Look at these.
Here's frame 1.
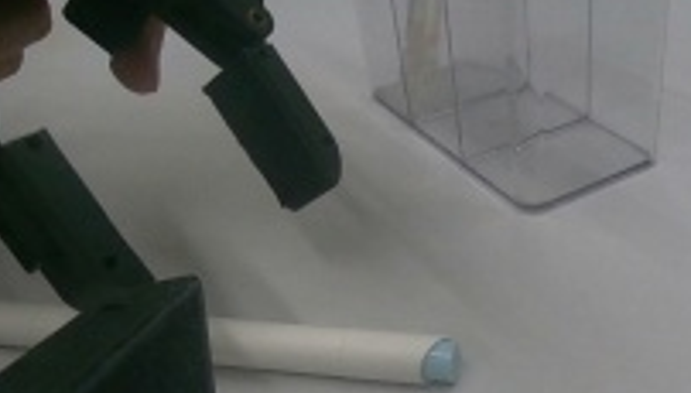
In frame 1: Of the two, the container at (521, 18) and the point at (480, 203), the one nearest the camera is the container at (521, 18).
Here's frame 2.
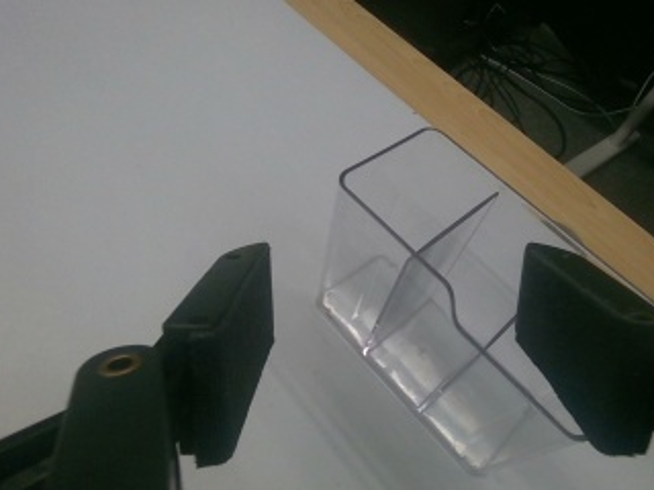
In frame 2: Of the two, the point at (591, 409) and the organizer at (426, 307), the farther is the organizer at (426, 307).
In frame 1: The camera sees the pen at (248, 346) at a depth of 0.20 m.
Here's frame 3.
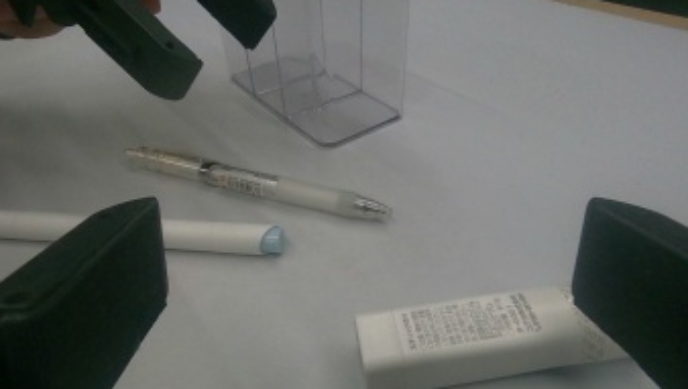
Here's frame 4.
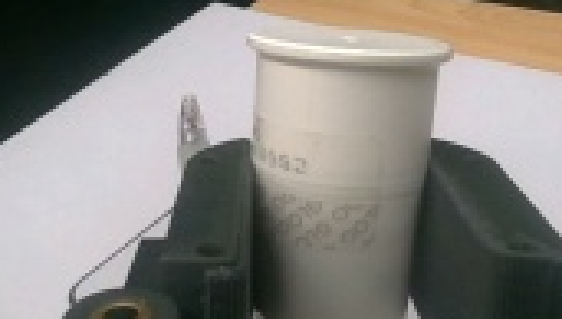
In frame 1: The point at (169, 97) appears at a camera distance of 0.37 m.
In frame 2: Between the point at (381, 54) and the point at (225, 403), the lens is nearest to the point at (225, 403).
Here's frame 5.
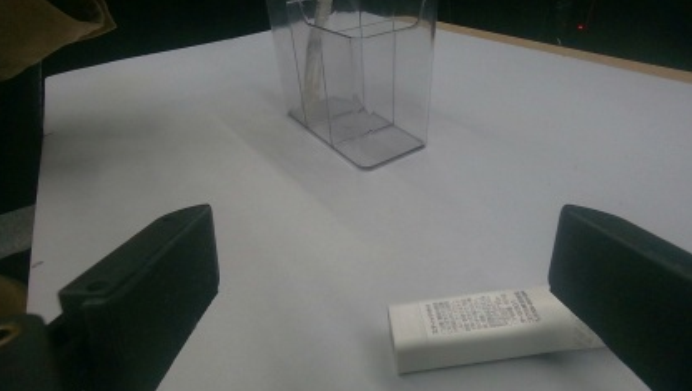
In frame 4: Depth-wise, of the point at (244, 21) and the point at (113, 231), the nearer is the point at (113, 231).
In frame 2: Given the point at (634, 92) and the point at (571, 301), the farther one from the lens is the point at (634, 92).
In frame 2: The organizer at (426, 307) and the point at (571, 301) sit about 0.09 m from each other.
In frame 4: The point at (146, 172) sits 0.45 m from the camera.
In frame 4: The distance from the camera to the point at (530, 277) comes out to 0.07 m.
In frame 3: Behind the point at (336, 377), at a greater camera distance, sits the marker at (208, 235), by 0.04 m.
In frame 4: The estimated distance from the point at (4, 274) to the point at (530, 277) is 0.38 m.
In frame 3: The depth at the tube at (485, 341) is 0.13 m.
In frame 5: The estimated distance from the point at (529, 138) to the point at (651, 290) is 0.23 m.
